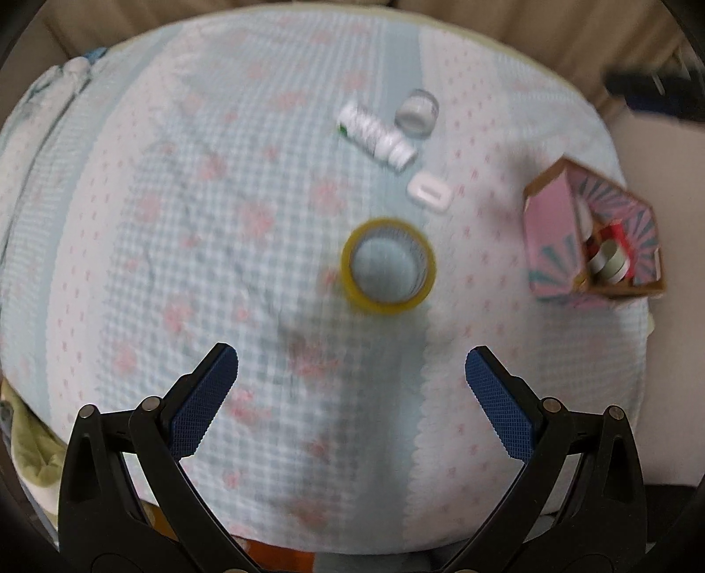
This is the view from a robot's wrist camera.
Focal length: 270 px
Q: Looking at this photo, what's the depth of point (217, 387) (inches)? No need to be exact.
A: 4
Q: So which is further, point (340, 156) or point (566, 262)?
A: point (340, 156)
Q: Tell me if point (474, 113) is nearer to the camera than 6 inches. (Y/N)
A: N
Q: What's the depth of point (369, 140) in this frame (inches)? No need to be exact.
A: 12
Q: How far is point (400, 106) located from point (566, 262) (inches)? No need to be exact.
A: 13
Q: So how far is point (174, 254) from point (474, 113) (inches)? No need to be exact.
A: 20
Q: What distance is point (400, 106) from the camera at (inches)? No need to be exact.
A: 14
